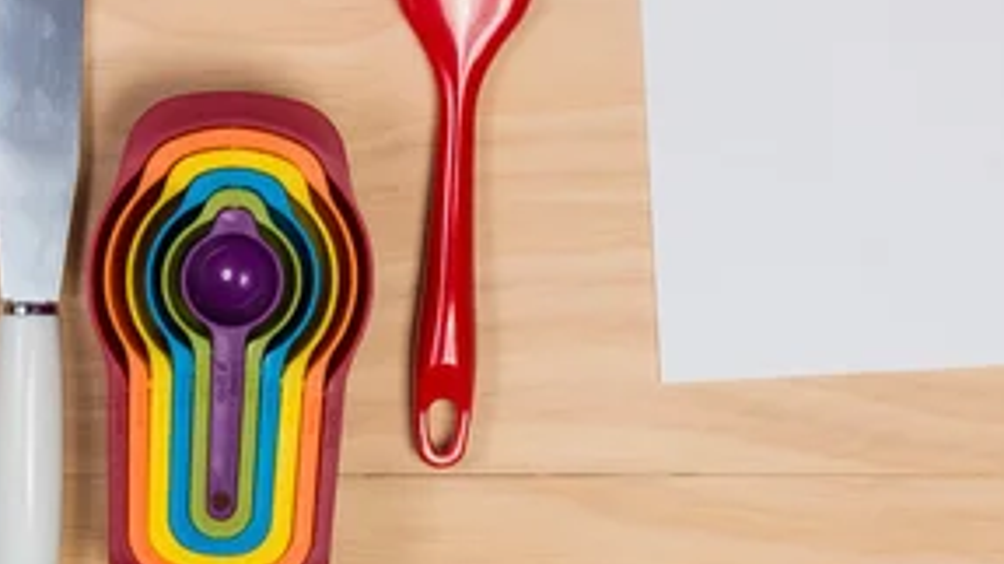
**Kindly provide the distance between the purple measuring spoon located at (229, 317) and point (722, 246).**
~18 cm

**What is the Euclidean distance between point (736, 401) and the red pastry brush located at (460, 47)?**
~15 cm

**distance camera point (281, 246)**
~115 cm

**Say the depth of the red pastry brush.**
~121 cm

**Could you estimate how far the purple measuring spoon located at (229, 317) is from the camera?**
~115 cm

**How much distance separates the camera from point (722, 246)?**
~123 cm

